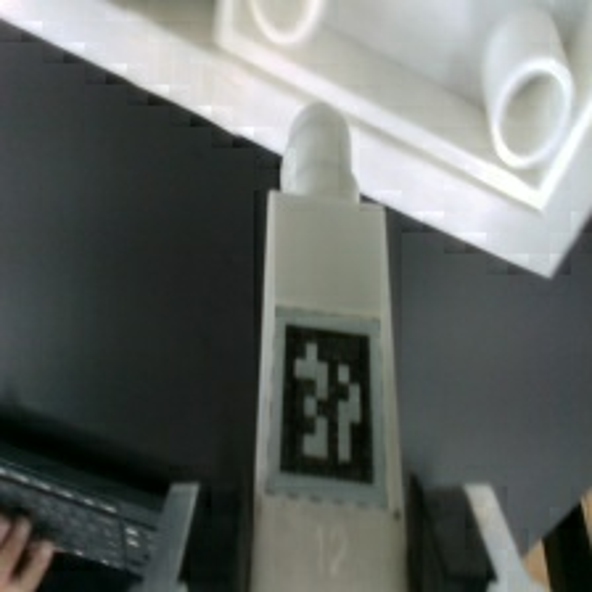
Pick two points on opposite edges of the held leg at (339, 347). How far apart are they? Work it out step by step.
Actual span ≈ 2.5 cm
Edge pixels: (262, 347), (392, 347)
Span in the image = 392 - 262 = 130 px
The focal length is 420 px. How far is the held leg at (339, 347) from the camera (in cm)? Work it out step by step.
Distance = focal length × actual span / span in the image = 420 × 2.5 / 130 = 8.1 cm
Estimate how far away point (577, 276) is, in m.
0.26
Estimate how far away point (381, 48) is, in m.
0.21
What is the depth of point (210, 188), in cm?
26.0
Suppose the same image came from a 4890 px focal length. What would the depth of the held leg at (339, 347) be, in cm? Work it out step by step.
Distance = focal length × actual span / span in the image = 4890 × 2.5 / 130 = 94.0 cm
